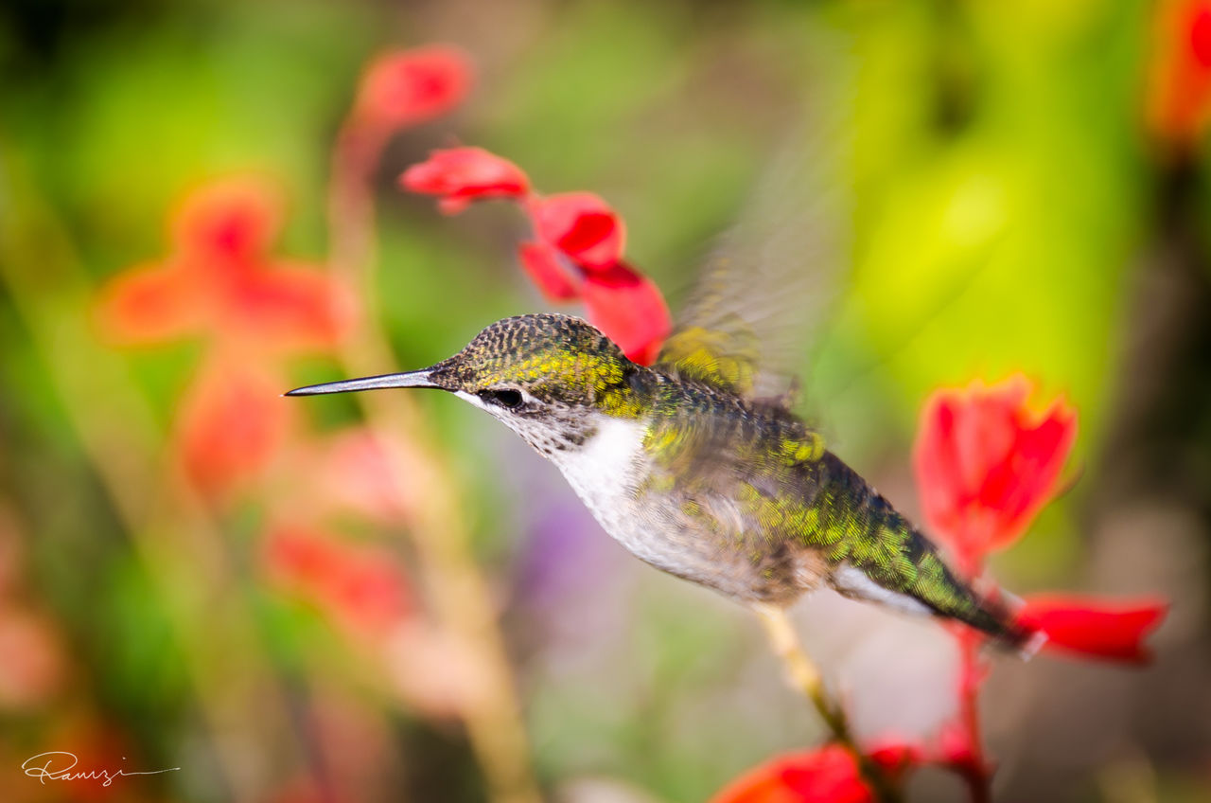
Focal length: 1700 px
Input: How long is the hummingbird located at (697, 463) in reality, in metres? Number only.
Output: 0.085
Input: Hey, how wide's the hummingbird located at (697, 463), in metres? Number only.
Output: 0.026
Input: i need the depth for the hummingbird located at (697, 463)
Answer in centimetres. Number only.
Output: 18.3
